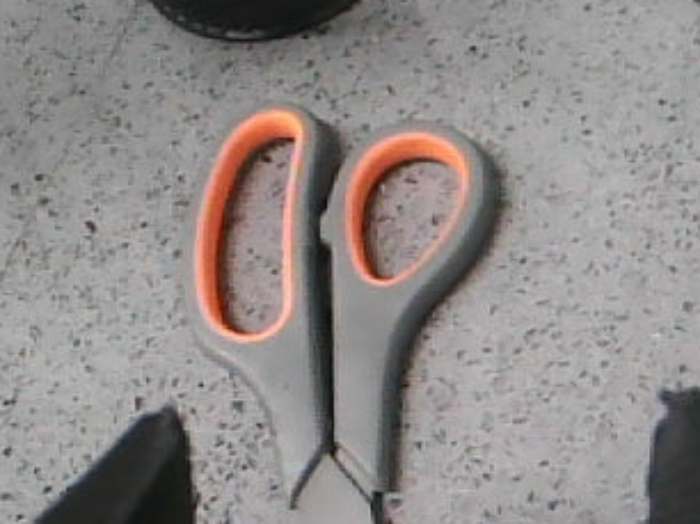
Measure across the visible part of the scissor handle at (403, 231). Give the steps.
Physical size ≈ 7.4 cm
Edge pixels: (334, 402), (445, 128)
Size in pixels = sqrt((445 - 334)^2 + (402 - 128)^2) = 296 px
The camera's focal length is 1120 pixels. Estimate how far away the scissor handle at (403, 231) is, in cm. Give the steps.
Distance from the camera = focal length * physical size / size in pixels = 1120 * 7.4 / 296 = 28.0 cm
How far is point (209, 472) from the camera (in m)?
0.26
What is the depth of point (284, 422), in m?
0.25
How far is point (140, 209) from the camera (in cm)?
29.8
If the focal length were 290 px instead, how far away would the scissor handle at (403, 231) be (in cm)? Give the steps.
Distance from the camera = focal length * physical size / size in pixels = 290 * 7.4 / 296 = 7.2 cm
